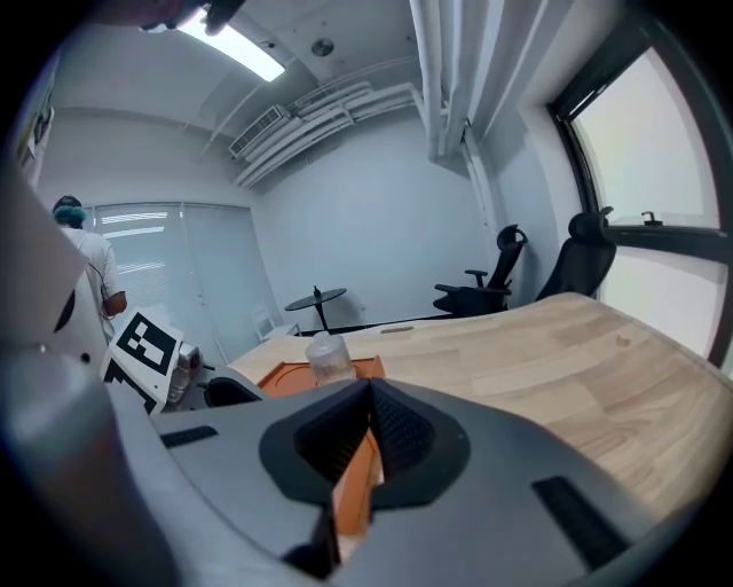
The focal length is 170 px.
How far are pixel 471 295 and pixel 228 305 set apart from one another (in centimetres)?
267.9

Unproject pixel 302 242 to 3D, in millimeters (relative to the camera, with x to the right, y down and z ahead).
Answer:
(-945, -714, 2313)

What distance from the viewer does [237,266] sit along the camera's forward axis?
6.668 ft

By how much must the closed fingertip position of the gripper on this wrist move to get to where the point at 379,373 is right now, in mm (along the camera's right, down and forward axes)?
(25, 90, 185)

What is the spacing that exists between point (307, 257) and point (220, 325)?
4.743 feet

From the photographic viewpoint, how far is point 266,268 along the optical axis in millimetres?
2506

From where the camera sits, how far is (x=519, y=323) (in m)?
0.39

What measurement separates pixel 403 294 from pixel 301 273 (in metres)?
1.48

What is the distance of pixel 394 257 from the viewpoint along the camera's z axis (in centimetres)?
205.6

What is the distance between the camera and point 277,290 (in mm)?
2587

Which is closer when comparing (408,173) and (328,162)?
(408,173)

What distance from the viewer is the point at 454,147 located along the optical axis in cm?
134.7

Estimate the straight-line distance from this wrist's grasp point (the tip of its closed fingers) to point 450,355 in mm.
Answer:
341

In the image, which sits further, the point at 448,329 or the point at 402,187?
the point at 402,187

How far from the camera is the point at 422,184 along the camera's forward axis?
1.75 m

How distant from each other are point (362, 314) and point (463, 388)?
2.14m

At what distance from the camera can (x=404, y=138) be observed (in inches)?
64.95

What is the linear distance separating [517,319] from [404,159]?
2.11m

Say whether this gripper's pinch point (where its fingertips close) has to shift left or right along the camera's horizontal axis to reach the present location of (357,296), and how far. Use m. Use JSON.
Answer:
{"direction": "left", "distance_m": 0.150}

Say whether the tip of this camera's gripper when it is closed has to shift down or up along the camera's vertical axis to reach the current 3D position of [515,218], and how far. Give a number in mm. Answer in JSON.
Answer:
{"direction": "up", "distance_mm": 680}

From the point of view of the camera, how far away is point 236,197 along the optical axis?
2.00 meters

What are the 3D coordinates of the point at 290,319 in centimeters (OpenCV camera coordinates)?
(-129.0, 43.2, 265.7)

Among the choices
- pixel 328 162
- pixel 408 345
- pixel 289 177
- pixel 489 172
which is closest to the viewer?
pixel 408 345

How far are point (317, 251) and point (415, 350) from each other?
215.6cm

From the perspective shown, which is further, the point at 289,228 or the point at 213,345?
the point at 289,228

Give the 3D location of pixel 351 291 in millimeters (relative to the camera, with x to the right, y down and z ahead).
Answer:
(-251, -14, 2332)

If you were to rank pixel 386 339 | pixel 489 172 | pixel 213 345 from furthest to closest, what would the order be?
pixel 213 345
pixel 489 172
pixel 386 339
